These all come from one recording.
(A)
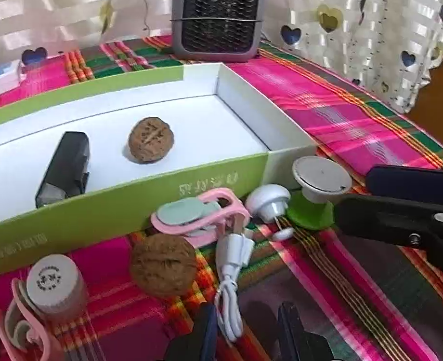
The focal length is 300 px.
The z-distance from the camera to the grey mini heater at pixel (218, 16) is 341 millimetres.
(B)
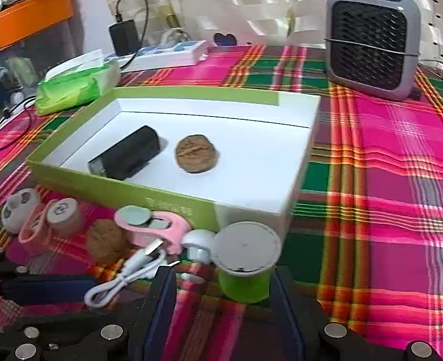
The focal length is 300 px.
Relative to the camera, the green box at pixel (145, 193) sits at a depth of 183 millimetres.
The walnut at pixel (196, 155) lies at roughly 225 millimetres from the camera.
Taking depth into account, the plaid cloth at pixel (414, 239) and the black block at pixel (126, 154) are 226 millimetres apart.
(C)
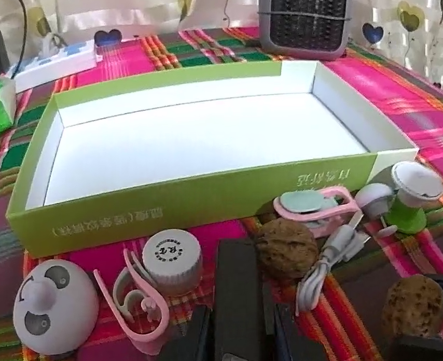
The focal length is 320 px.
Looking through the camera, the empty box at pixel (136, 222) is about 157 millimetres away.
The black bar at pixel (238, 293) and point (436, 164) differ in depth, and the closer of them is the black bar at pixel (238, 293).
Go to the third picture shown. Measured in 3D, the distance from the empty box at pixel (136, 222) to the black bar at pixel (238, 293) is 72 millimetres.
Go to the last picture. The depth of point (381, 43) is 567 millimetres.
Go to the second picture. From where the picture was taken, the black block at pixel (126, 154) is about 235 millimetres away.
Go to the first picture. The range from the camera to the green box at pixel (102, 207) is 133 millimetres.
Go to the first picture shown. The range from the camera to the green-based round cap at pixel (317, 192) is 144 millimetres.
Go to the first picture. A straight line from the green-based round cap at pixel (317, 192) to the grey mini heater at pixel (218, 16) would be 299 millimetres long.
